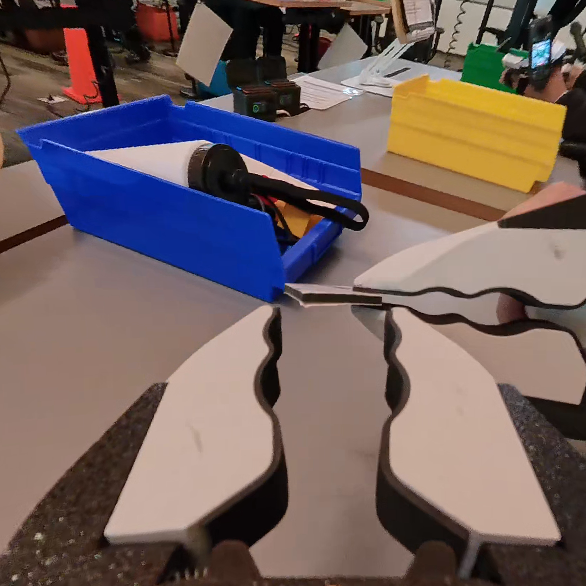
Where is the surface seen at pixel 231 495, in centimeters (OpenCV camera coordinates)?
(-1.0, 3.5, 6.5)

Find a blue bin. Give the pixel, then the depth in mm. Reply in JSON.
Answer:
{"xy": [172, 206], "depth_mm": 383}

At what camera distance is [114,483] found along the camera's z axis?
0.069 metres

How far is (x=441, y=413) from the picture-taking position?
0.078 meters

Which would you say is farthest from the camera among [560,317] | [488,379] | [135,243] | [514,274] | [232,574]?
[135,243]

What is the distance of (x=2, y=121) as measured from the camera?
274.8 cm

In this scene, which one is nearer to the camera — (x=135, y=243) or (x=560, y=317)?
(x=560, y=317)

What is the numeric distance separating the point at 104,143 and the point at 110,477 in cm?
51.7

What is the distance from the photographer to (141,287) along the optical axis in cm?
41.5

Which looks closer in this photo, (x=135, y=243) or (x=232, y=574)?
(x=232, y=574)

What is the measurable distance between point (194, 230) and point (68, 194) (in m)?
0.163

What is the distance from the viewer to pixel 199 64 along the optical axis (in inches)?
129.55

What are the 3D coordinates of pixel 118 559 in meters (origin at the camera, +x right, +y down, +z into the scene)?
(-0.026, 0.040, 0.057)

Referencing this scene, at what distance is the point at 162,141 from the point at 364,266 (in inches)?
12.96

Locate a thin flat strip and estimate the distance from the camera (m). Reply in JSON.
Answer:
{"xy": [317, 293], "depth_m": 0.142}

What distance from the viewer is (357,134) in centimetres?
83.4

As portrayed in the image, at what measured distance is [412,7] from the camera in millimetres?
1024

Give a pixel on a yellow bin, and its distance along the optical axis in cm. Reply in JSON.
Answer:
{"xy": [474, 131], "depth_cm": 65.3}

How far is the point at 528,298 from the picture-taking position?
13.4 cm

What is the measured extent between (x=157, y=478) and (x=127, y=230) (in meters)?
0.411

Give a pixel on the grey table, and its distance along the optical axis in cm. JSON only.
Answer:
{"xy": [21, 357], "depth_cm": 33.2}
